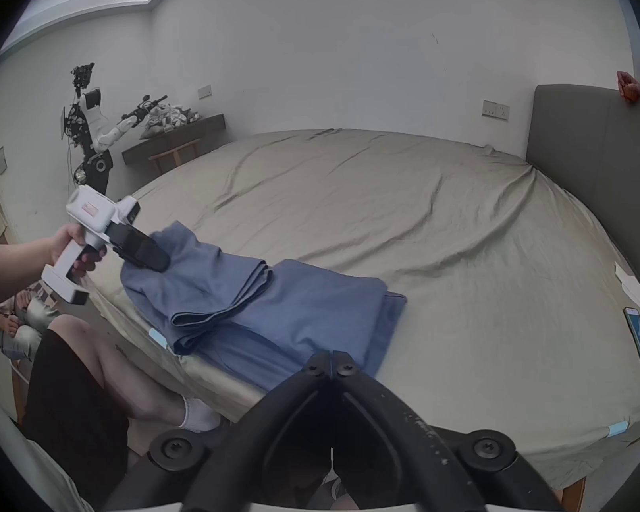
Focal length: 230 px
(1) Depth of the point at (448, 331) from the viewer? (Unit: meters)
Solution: 0.229 meters
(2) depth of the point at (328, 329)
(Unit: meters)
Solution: 0.200 meters
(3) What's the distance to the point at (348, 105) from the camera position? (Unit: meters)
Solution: 1.230 meters
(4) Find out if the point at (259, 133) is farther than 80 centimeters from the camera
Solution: yes
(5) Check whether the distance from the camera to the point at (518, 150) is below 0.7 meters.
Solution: no
